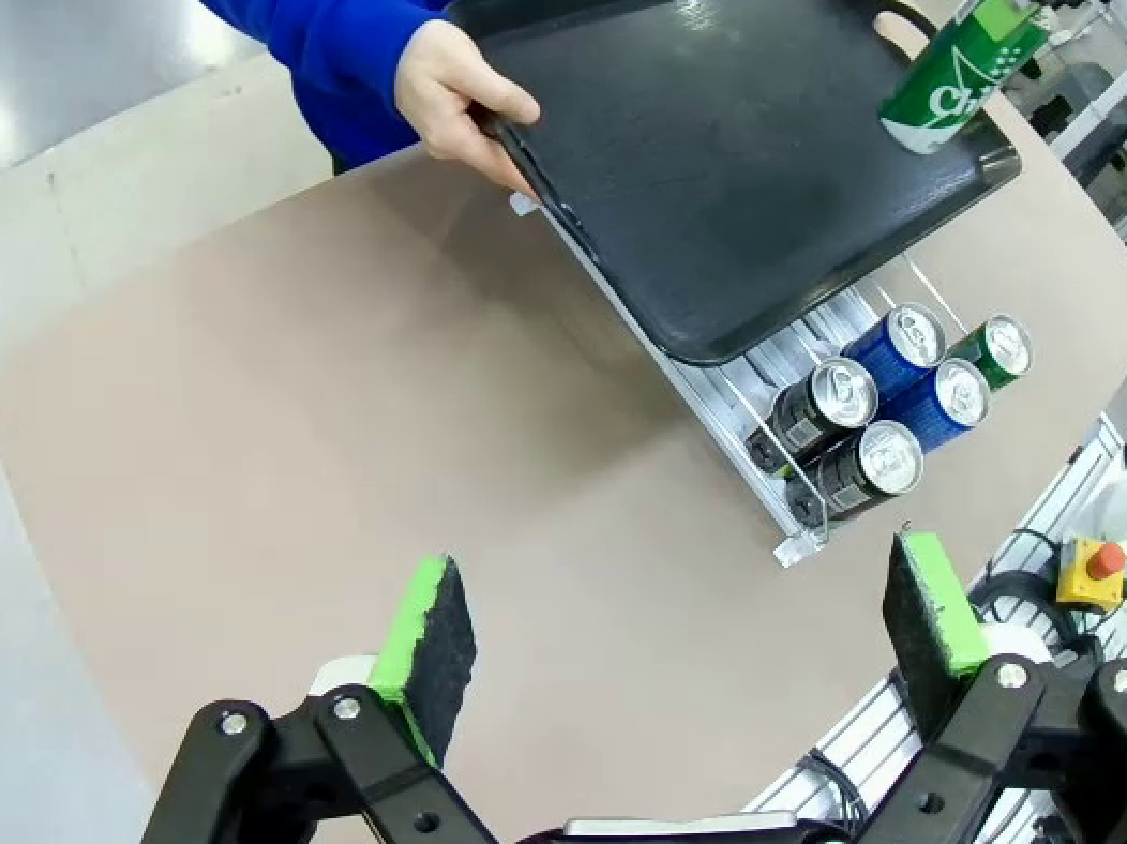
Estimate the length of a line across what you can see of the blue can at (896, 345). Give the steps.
Real size ≈ 5.1 cm
Opposite edges: (877, 321), (922, 376)
Size in the image = √((922 - 877)² + (376 - 321)²) = 71 px
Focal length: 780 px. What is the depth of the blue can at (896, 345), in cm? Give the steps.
Depth = focal length · real size / size in the image = 780 · 5.1 / 71 = 56.0 cm
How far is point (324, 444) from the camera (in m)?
0.528
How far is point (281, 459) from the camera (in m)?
0.515
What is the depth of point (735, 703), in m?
0.527
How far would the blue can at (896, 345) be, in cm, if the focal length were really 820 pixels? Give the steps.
Depth = focal length · real size / size in the image = 820 · 5.1 / 71 = 58.9 cm
